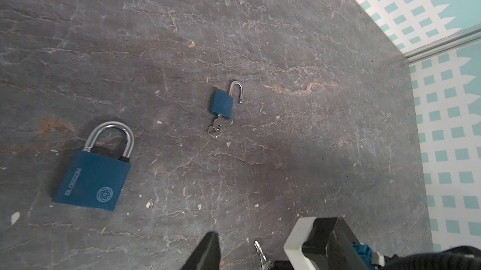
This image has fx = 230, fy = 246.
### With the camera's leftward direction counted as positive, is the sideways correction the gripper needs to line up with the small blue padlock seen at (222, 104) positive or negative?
positive

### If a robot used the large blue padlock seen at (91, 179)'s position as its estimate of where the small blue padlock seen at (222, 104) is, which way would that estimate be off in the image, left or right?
left

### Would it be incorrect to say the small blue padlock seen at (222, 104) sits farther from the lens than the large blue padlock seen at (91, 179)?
no

